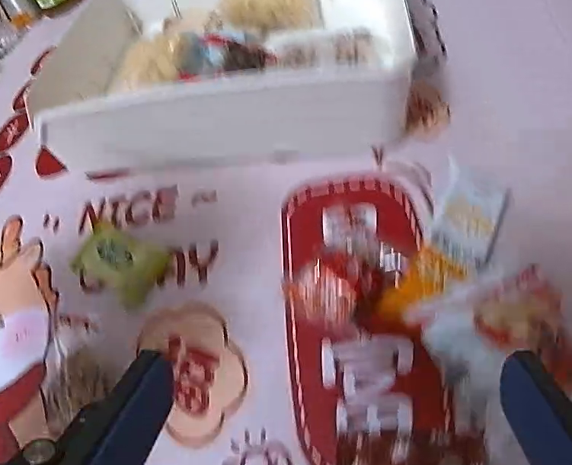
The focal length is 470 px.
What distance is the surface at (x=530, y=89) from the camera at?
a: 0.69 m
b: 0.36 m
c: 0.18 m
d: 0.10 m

b

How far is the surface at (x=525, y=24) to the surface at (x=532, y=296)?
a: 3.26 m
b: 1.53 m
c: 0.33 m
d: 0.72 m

c

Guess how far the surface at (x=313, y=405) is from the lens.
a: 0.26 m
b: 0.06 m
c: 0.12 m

a

